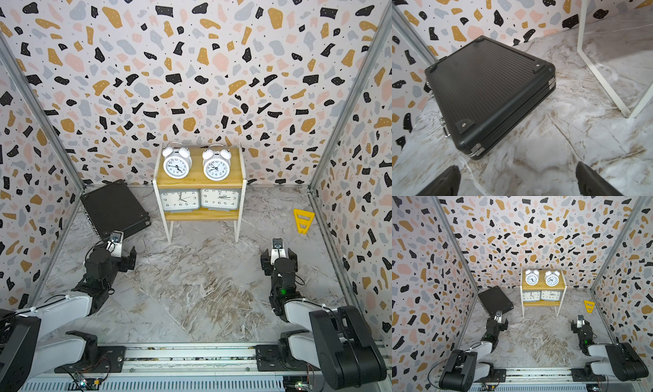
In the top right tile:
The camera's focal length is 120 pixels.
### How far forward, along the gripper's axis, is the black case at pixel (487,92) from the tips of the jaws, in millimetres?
134

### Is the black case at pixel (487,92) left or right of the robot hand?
left

